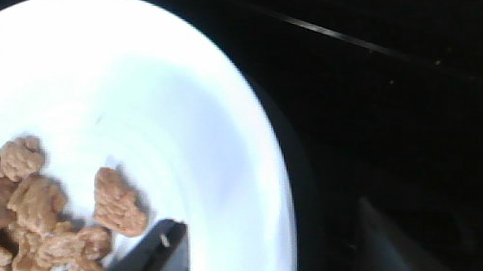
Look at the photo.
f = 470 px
Operator question: is the meat at (19, 158) to the gripper's left in this view? Write 1 for yes and 0 for no. 1
If I wanted my jaws lined up with the plate at (98, 74), how far would I slide sideways? Reply in plain English. 67 mm to the left, approximately.
In gripper-forward terms, how far away is the plate at (98, 74) from the tips? Reply in plain English. About 82 mm along the axis.
Is moving up or moving down in the wrist cam view what aims the gripper at the plate at (98, 74)? Reply in plain English. The gripper should go up.
